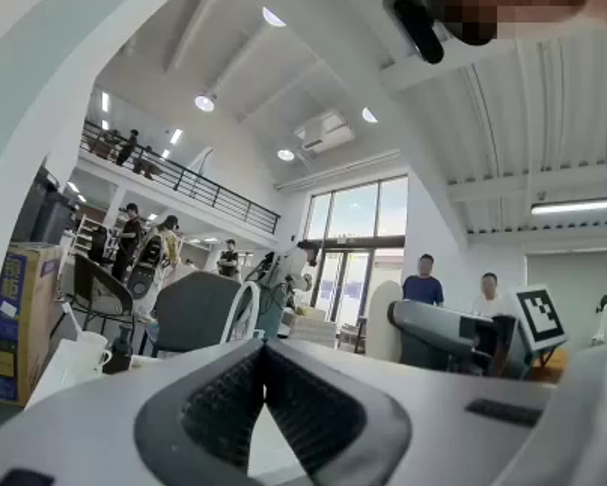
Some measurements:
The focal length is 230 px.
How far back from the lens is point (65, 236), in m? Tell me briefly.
1.96 m or so.

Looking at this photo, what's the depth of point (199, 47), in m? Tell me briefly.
About 3.80 m.

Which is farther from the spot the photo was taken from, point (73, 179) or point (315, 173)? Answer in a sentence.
Point (315, 173) is more distant.

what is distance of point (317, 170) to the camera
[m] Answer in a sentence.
The camera is 6.56 m from point (317, 170).

